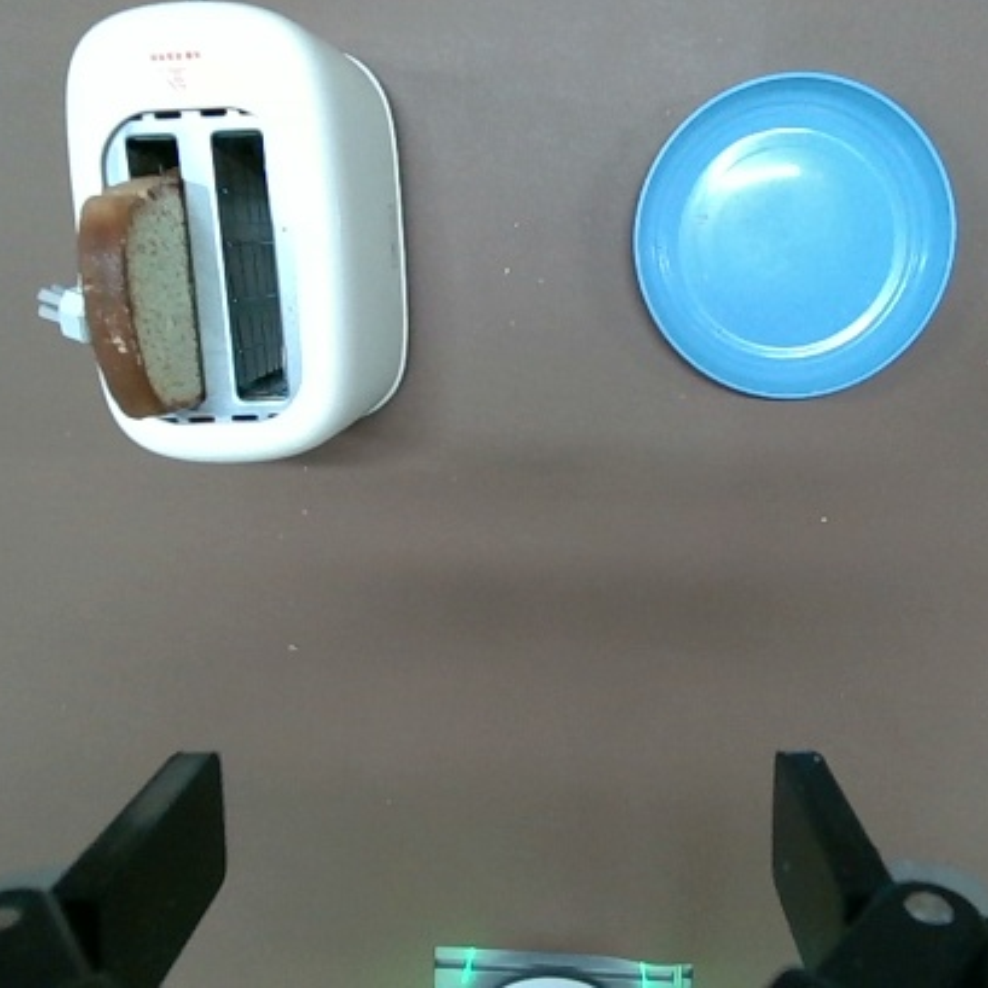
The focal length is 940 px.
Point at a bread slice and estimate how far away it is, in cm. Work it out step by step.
Pixel: (136, 264)
Edges: (126, 182), (152, 415)
Apparent size = √((152 − 126)² + (415 − 182)²) = 234 px
Physical size ≈ 10.1 cm
Depth = focal length × physical size / apparent size = 940 × 10.1 / 234 = 40.6 cm
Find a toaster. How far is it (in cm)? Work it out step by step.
Pixel: (211, 93)
Edges: (222, 2), (255, 460)
Apparent size = √((255 − 222)² + (460 − 2)²) = 459 px
Physical size ≈ 21.6 cm
Depth = focal length × physical size / apparent size = 940 × 21.6 / 459 = 44.2 cm
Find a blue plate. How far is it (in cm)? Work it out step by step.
Pixel: (798, 204)
Edges: (795, 73), (795, 397)
Apparent size = 397 − 73 = 324 px
Physical size ≈ 19.9 cm
Depth = focal length × physical size / apparent size = 940 × 19.9 / 324 = 57.7 cm
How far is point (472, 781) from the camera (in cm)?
67.7
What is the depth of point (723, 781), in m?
0.672
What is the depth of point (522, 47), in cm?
58.1
